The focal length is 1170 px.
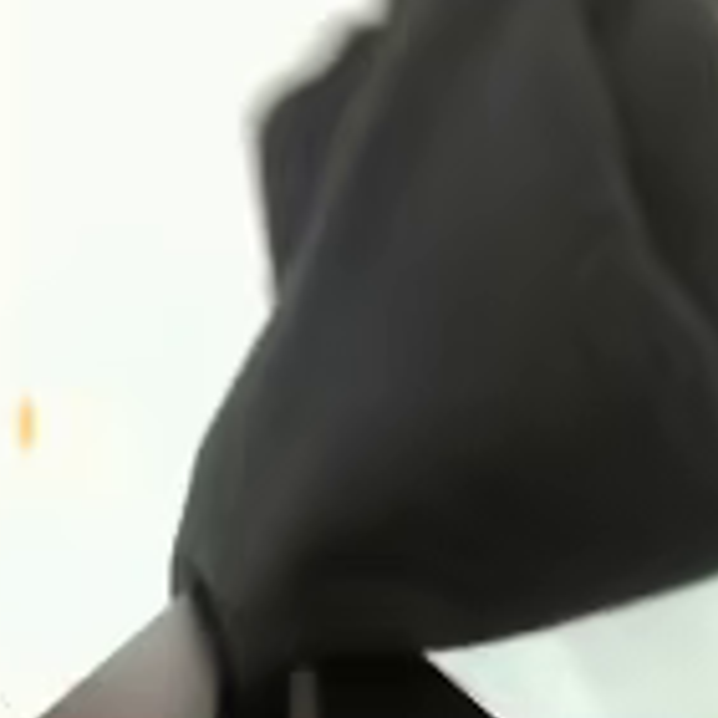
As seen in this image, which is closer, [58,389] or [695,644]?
[695,644]

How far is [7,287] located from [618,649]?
0.560m

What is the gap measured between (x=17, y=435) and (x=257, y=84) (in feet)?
1.197

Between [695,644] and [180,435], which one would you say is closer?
[695,644]

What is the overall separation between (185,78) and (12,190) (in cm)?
25.8

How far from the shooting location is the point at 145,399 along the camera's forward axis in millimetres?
624

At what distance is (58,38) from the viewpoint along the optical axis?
2.323ft

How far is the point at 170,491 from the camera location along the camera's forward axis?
600 millimetres

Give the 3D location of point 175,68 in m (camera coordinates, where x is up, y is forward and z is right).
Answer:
(0.146, 0.580, -0.092)

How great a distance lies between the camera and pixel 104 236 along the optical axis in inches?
26.03

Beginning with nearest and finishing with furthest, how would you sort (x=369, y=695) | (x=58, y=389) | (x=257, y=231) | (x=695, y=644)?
(x=369, y=695)
(x=695, y=644)
(x=257, y=231)
(x=58, y=389)

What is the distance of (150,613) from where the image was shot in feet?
2.036

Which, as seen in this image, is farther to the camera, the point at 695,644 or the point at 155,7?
the point at 155,7

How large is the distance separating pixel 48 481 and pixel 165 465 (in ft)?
0.542

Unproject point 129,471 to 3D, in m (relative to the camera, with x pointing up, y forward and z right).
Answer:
(-0.062, 0.639, -0.127)

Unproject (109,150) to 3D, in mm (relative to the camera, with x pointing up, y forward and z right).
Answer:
(118, 649, -140)

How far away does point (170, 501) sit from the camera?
23.62 inches

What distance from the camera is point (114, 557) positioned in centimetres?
65.7

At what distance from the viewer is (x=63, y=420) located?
714mm

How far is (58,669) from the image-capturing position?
72.5cm

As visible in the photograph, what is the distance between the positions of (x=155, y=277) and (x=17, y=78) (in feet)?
0.804

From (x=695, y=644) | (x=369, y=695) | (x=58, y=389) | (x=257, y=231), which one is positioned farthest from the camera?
(x=58, y=389)

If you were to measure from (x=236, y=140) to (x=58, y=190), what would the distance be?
0.727ft
